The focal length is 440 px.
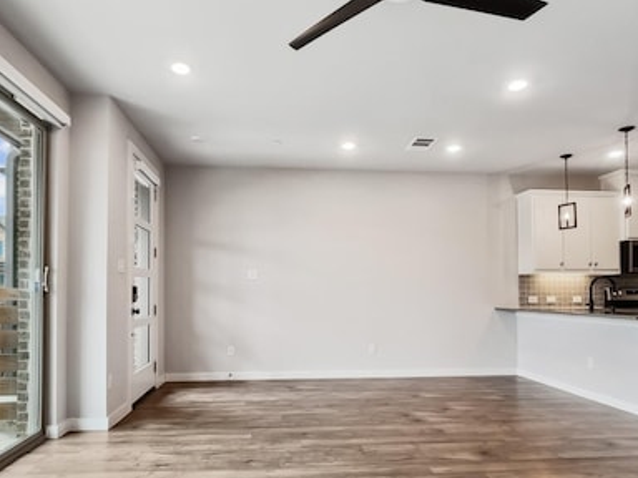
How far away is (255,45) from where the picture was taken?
290 centimetres

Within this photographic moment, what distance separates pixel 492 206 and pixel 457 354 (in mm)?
2024

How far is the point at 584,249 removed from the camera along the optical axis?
564 cm

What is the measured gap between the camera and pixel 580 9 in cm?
258

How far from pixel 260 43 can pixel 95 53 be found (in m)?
1.10

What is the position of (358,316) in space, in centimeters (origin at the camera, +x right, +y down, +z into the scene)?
(49, 102, 565)

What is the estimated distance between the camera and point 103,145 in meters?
3.60

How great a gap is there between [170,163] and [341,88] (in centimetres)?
281

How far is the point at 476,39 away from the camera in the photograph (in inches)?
112

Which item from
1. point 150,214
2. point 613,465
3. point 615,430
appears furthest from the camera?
point 150,214

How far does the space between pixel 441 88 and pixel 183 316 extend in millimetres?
3855

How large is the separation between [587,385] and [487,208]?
2.49m

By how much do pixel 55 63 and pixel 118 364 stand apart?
7.72 feet

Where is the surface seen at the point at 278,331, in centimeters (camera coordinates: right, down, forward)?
(-53, 120, 552)

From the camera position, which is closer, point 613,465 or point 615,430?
point 613,465

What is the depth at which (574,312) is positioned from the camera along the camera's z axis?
4.69m

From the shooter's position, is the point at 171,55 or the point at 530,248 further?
the point at 530,248

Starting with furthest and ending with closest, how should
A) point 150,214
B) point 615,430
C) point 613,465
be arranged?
point 150,214 > point 615,430 > point 613,465

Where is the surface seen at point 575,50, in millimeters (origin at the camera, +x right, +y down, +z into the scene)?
(1637, -1186, 3008)

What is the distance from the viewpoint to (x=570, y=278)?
5.97 metres

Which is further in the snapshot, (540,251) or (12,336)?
(540,251)

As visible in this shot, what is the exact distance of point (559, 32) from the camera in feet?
9.17

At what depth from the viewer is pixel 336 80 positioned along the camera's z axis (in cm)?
341
